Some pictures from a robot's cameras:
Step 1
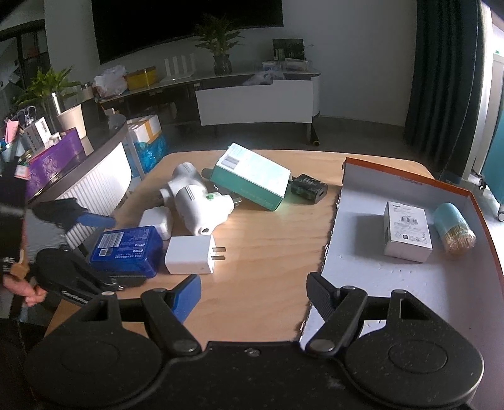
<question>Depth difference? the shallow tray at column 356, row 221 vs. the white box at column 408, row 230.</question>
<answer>2.1in</answer>
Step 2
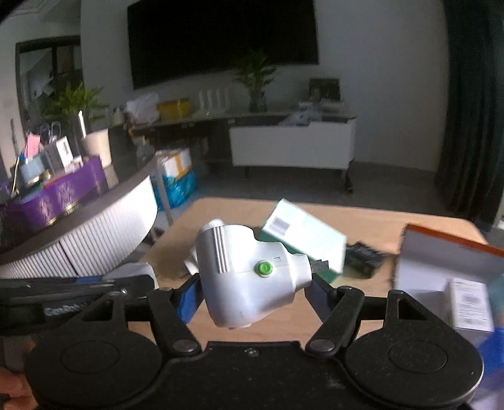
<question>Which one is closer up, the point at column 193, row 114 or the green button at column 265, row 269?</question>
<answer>the green button at column 265, row 269</answer>
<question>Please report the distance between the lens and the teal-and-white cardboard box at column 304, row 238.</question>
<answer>9.6in</answer>
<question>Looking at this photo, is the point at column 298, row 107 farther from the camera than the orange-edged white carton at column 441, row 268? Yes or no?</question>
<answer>yes</answer>
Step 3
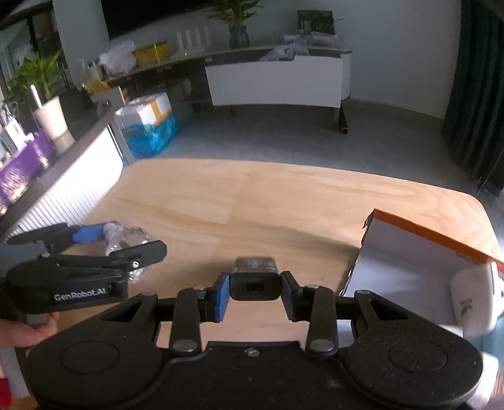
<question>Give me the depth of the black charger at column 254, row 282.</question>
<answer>4.9in</answer>
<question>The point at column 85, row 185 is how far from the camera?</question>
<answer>18.1in</answer>
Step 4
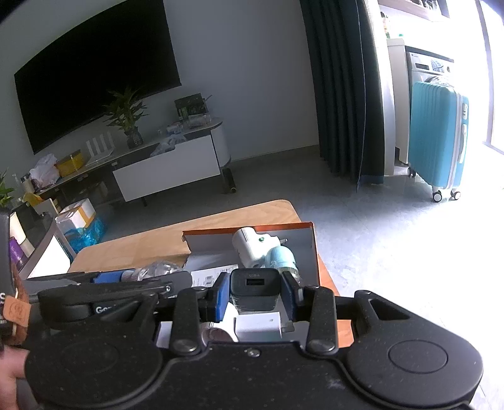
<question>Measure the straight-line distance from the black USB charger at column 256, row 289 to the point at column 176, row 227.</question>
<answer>16.0in</answer>
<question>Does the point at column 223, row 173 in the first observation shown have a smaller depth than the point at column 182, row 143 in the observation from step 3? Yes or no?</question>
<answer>yes</answer>
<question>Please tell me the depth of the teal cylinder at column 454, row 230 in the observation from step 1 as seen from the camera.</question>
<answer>8.0in</answer>
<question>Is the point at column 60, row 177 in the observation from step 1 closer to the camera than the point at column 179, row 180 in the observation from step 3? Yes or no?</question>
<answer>no</answer>
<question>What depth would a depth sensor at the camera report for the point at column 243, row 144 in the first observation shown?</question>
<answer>51.9in</answer>
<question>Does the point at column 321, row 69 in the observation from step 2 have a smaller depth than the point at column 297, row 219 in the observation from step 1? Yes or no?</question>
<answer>no</answer>
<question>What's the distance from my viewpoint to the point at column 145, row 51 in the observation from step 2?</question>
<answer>48.8in</answer>
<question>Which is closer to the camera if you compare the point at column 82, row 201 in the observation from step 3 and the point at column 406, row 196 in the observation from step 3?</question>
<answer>the point at column 406, row 196 in the observation from step 3</answer>
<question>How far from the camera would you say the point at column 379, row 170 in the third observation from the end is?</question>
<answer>53.9in</answer>
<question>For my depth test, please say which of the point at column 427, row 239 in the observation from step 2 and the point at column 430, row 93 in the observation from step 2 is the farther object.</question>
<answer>the point at column 430, row 93 in the observation from step 2</answer>
